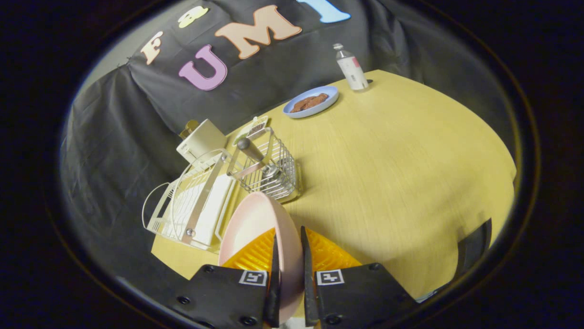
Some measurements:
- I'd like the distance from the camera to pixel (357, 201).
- Roughly 18.3 cm.
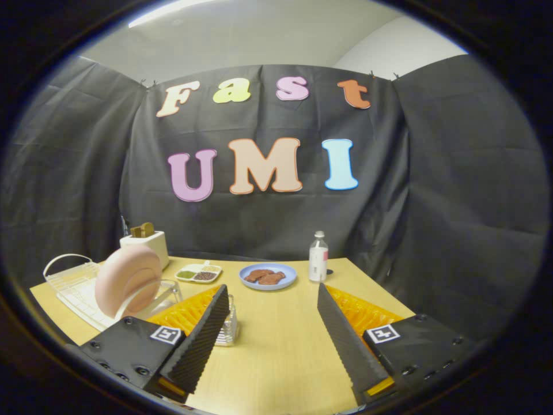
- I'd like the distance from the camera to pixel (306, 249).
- Roughly 90.9 cm.
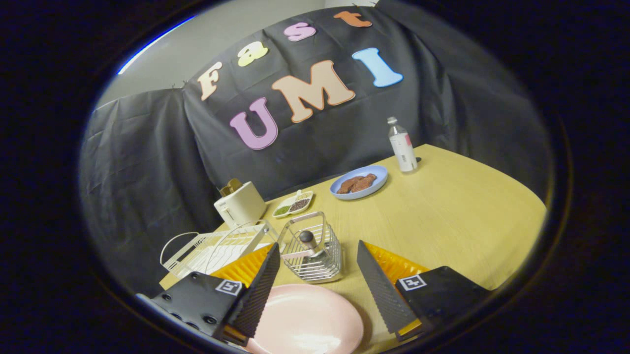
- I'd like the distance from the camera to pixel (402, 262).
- Roughly 9.3 cm.
